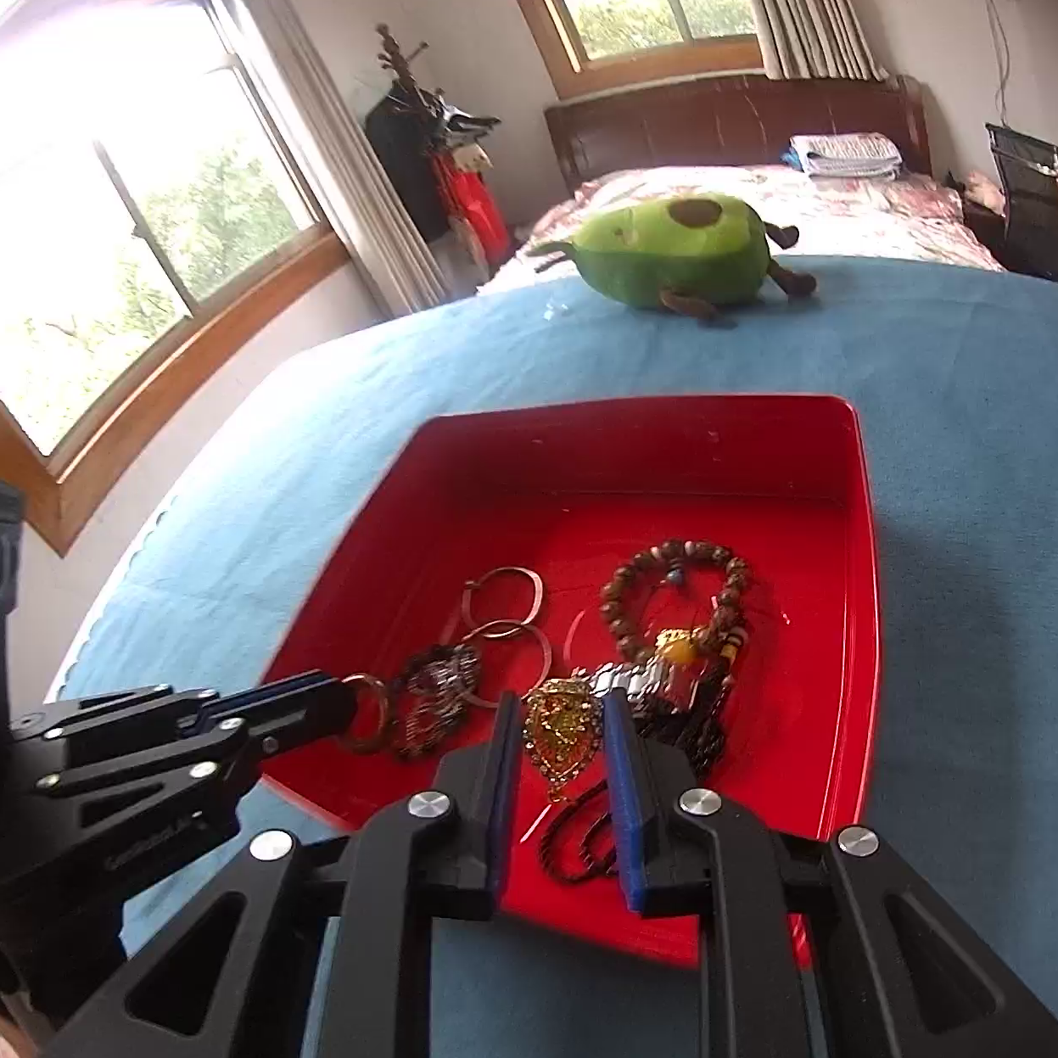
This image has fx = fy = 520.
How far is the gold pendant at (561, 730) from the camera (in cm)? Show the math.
True span ~ 2.5 cm
Edge pixels: (558, 679), (566, 783)
Span in the image = sqrt((566 - 558)**2 + (783 - 679)**2) = 104 px
Depth = focal length * true span / span in the image = 520 * 2.5 / 104 = 12.5 cm
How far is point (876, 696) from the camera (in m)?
0.125
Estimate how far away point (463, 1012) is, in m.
0.154
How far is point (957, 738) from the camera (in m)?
0.159
